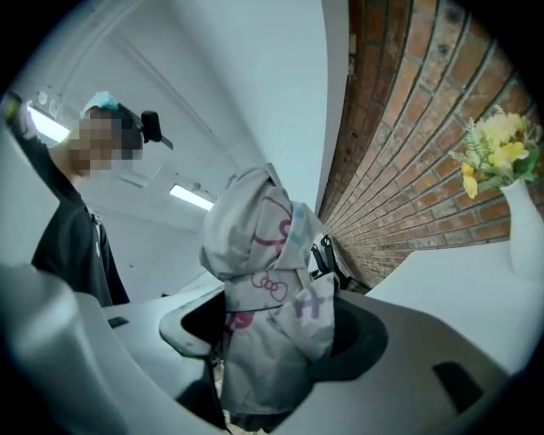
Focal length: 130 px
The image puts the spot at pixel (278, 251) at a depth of 0.3 feet.
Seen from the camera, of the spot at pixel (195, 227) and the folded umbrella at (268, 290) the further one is the spot at pixel (195, 227).
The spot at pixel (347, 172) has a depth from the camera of 2.3 feet.
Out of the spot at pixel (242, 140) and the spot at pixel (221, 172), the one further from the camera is the spot at pixel (221, 172).
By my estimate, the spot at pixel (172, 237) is 10.5 feet from the camera.
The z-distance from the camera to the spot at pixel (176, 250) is 11.5 feet.
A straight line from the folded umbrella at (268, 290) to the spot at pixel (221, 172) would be 9.1 feet long.
